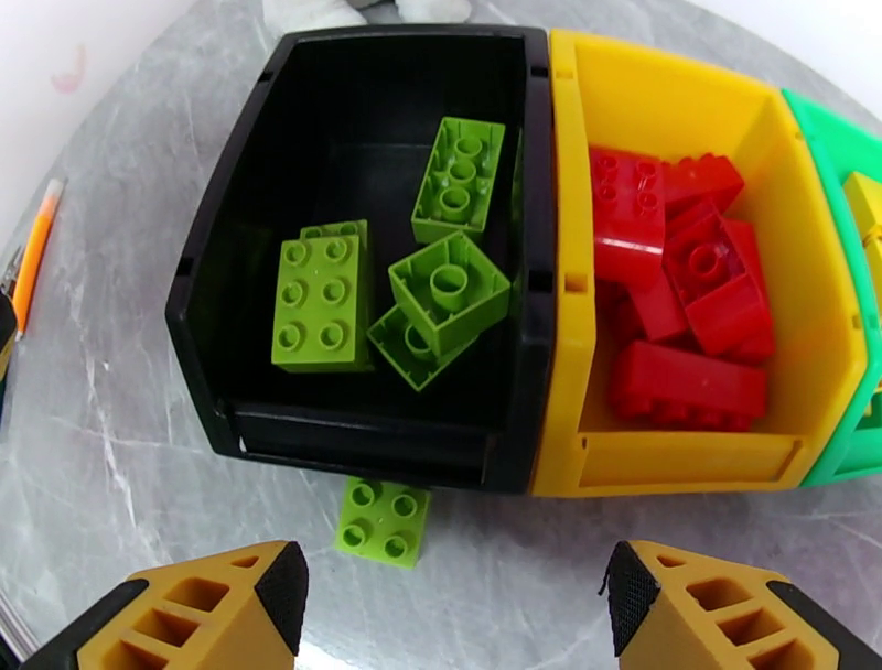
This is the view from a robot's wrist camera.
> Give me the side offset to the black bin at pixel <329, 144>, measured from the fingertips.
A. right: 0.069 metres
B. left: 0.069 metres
B.
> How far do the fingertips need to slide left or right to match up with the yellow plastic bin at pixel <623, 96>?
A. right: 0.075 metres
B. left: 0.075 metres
A.
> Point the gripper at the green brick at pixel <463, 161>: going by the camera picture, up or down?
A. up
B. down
A.
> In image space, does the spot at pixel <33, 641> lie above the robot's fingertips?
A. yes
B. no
B.
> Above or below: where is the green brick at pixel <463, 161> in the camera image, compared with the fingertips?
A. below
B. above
B.
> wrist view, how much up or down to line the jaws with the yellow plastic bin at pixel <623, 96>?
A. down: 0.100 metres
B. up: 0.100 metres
B.
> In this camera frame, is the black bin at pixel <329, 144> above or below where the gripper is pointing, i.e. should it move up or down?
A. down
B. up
B.
